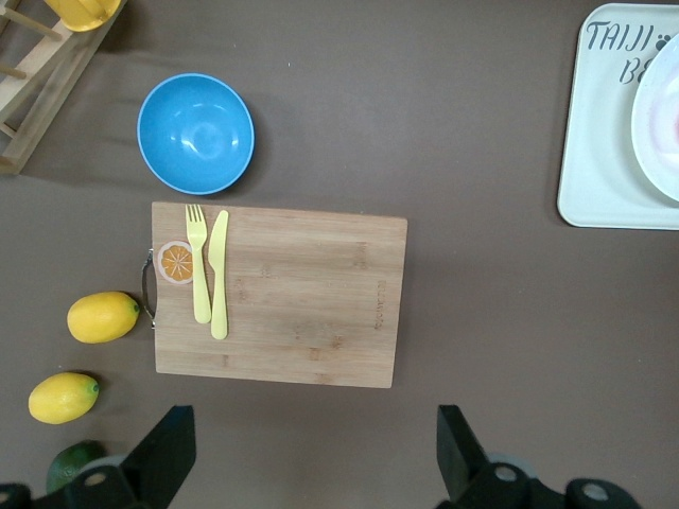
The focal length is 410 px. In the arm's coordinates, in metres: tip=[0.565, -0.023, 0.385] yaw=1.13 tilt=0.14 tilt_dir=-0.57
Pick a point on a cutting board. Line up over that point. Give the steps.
Cutting board: at (314, 278)
Going straight down, the gripper lands at: (339, 242)
Offset right in the picture ≈ -0.034 m
Offset up in the picture ≈ -0.046 m
Picture right, in the arm's axes = (cos(yaw), sin(yaw)) = (cos(1.13), sin(1.13)) = (0.427, 0.904)
Picture up, in the arm's axes = (-sin(yaw), cos(yaw)) = (-0.904, 0.427)
Move = offset right * picture right + offset up * picture up = -0.034 * (0.427, 0.904) + (-0.046) * (-0.904, 0.427) = (0.027, -0.050) m
Goal = tip + move = (0.565, -0.023) + (0.027, -0.050) = (0.592, -0.073) m
Distance to move = sqrt(0.027^2 + (-0.050)^2) = 0.057 m
Lined up to begin with (within 0.02 m)? 0.057 >= 0.02, so no
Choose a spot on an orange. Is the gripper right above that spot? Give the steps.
Orange: at (175, 259)
Going straight down, the gripper lands at: (339, 242)
Offset right in the picture ≈ -0.214 m
Offset up in the picture ≈ -0.016 m
Picture right, in the arm's axes = (cos(yaw), sin(yaw)) = (cos(1.13), sin(1.13)) = (0.427, 0.904)
Picture up, in the arm's axes = (-sin(yaw), cos(yaw)) = (-0.904, 0.427)
Move = offset right * picture right + offset up * picture up = -0.214 * (0.427, 0.904) + (-0.016) * (-0.904, 0.427) = (-0.077, -0.200) m
Goal = tip + move = (0.565, -0.023) + (-0.077, -0.200) = (0.488, -0.223) m
Distance to move = sqrt((-0.077)^2 + (-0.200)^2) = 0.214 m
Lined up (within 0.02 m)? 0.214 >= 0.02, so no
